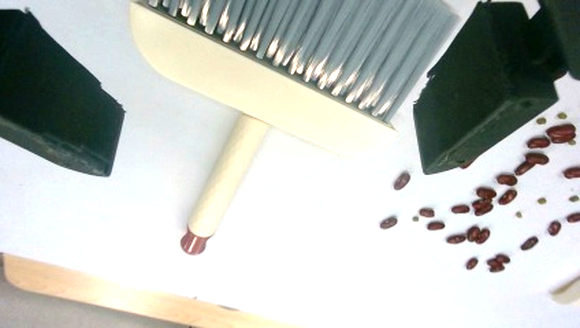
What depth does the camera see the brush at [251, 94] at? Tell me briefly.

It's 171 mm away.

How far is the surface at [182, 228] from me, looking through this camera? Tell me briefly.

Looks like 262 mm.

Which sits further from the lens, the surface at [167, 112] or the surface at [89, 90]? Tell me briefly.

My answer is the surface at [167, 112].

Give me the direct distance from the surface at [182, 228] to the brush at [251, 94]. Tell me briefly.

The distance is about 151 mm.

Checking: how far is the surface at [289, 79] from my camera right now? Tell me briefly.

The depth is 164 mm.

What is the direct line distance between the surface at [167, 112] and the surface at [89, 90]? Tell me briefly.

That's roughly 125 mm.

